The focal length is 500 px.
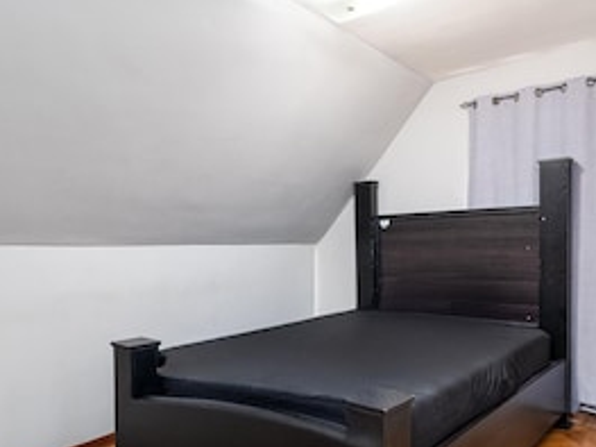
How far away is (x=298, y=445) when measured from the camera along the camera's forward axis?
1.40 m

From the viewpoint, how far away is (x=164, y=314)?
9.91 feet

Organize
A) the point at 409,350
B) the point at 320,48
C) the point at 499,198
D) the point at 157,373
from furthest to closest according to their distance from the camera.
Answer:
the point at 499,198 → the point at 320,48 → the point at 409,350 → the point at 157,373

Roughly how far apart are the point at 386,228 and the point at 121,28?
7.63ft

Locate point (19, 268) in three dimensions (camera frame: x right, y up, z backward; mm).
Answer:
(-1352, -230, -2358)

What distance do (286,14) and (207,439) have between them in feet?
6.31

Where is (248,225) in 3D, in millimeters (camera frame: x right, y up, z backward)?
(-358, -34, -3492)

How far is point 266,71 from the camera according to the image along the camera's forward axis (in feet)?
8.49

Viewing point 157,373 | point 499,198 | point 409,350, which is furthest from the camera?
point 499,198

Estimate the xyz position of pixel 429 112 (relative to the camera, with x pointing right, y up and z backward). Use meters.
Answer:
(0.96, 0.79, -3.75)

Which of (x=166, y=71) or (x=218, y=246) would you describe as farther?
(x=218, y=246)

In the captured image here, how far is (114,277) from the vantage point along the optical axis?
9.11 ft

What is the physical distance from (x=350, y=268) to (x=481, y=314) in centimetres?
123

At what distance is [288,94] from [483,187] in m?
1.52

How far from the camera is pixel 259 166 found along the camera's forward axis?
3075 millimetres

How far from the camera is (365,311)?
11.5ft

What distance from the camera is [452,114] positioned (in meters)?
3.65

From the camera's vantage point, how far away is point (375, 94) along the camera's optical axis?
11.0 ft

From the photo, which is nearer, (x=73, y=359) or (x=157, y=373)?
(x=157, y=373)

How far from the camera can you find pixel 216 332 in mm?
3331

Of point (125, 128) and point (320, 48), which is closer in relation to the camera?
point (125, 128)

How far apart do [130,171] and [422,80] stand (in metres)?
2.20

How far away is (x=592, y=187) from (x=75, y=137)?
9.37 ft
